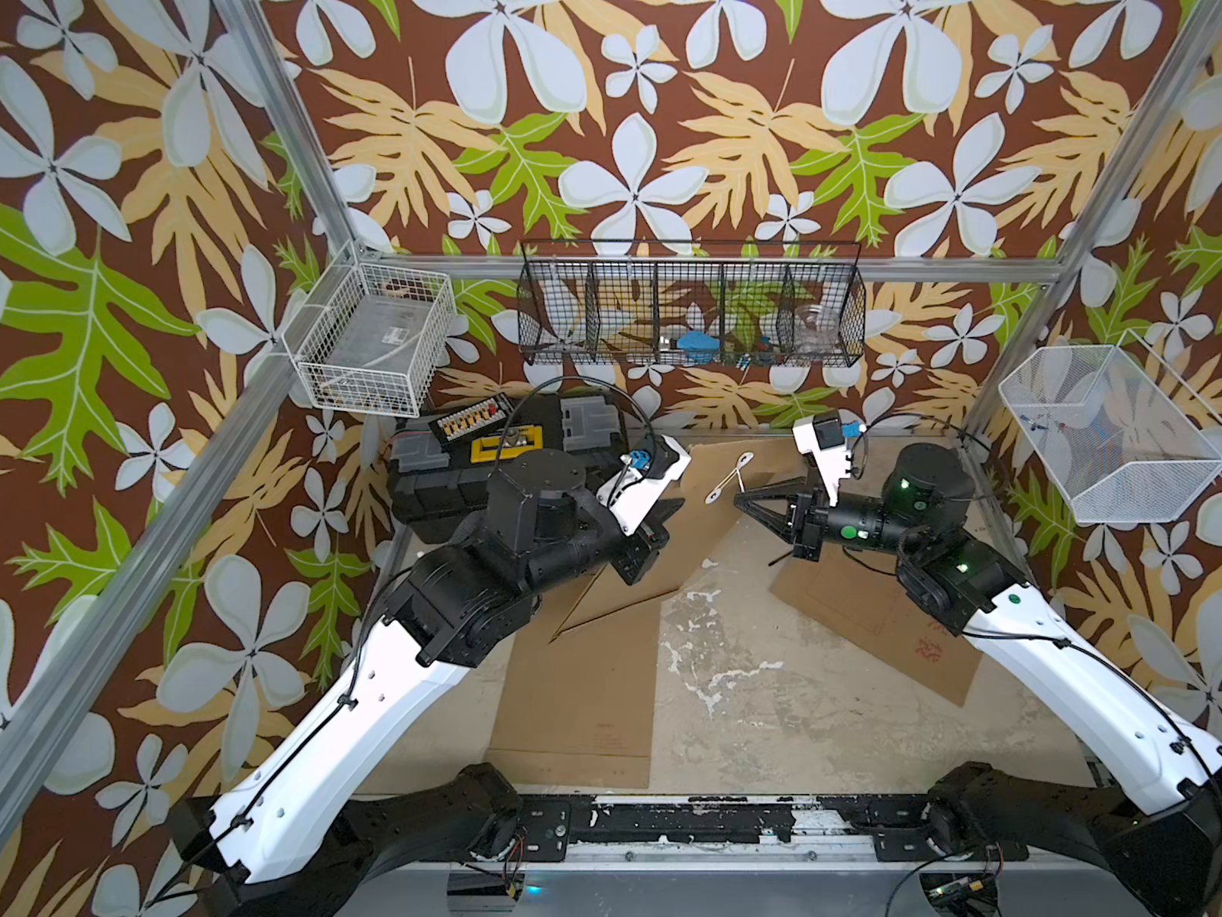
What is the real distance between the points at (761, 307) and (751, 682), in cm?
63.7
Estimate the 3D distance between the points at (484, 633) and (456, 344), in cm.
83.9
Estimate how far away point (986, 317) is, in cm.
104.9
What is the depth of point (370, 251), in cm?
93.8
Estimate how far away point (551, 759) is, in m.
0.816
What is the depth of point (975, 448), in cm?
127.4
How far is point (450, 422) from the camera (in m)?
0.962
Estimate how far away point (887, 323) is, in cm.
105.6
